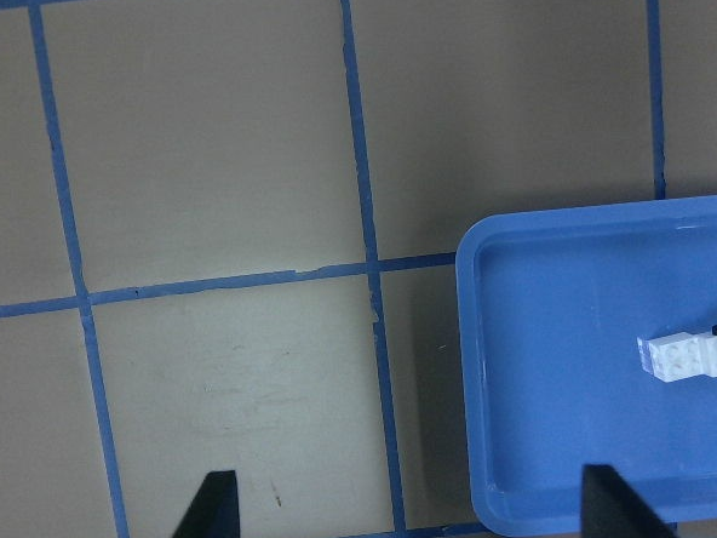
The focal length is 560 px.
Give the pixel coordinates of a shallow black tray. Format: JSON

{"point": null}

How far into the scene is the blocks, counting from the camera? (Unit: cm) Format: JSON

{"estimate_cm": 45.2}

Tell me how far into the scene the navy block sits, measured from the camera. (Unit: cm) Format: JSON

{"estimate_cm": null}

